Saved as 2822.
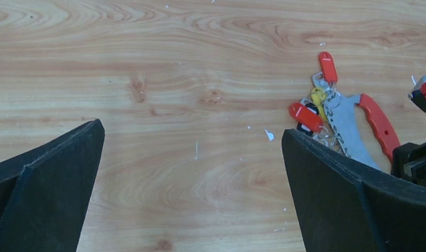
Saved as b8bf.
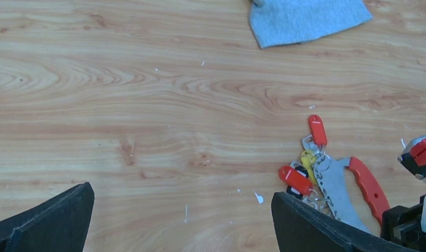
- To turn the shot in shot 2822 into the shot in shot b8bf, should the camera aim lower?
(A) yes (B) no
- B
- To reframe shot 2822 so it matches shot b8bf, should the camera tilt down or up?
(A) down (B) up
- B
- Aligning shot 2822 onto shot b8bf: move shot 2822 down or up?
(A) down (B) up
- A
